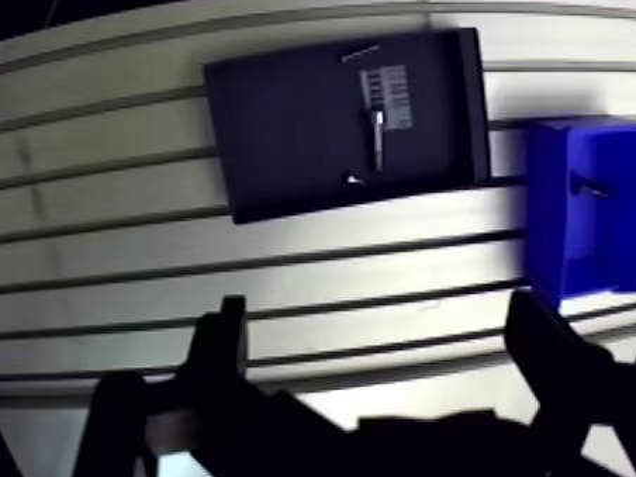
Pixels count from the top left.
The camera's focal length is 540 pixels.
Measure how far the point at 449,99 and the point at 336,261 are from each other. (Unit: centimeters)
About 16.6 cm.

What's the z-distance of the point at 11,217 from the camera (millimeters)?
About 424 mm.

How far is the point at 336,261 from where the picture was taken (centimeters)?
About 46.4 cm.

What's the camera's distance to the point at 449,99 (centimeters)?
About 41.8 cm.

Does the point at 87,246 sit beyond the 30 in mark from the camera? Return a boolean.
False

